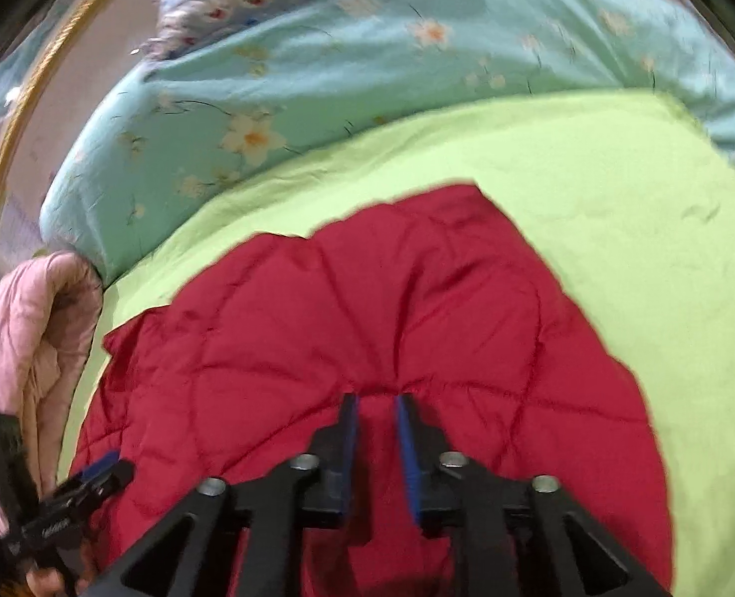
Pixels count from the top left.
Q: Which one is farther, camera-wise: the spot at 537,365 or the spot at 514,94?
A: The spot at 514,94.
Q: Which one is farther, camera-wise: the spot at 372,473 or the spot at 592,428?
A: The spot at 372,473.
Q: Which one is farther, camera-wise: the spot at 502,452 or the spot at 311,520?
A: The spot at 502,452.
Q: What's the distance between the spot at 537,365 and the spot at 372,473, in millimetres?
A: About 73 millimetres.
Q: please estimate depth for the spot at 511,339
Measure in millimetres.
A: About 107 millimetres.
